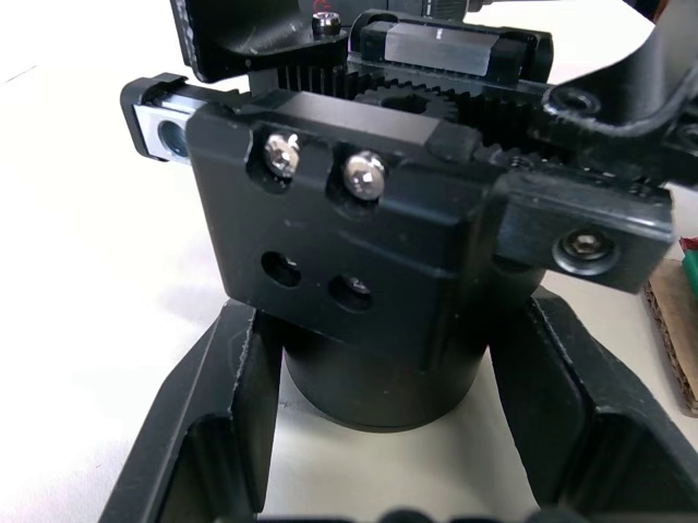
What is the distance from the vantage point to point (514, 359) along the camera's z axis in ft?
0.244

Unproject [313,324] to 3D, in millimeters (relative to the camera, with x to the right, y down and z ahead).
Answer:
(-5, 9, 61)

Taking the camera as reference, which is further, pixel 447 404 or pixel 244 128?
pixel 447 404

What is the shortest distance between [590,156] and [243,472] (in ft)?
0.216

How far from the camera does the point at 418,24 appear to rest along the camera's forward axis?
7.3 centimetres

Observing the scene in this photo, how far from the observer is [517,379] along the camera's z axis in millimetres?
73

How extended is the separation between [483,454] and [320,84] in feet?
0.251

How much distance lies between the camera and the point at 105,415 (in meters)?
0.089

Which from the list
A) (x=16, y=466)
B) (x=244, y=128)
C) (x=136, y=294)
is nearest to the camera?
(x=244, y=128)

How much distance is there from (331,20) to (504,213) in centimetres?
4.5

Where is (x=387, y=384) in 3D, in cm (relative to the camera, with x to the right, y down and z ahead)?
(0.7, 2.1, 7.3)

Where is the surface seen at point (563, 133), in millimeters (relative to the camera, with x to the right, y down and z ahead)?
(29, -17, 57)

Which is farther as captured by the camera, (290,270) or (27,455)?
(27,455)

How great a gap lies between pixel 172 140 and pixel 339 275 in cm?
3.6

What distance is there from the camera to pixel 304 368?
0.079 m

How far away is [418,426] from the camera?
8.9 centimetres

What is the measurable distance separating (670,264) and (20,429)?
0.161 m

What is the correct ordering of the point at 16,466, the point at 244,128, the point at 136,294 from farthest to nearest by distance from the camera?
the point at 136,294 → the point at 16,466 → the point at 244,128

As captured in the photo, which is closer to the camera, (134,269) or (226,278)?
(226,278)

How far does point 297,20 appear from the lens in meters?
0.074

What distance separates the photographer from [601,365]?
61mm

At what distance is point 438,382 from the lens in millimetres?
73
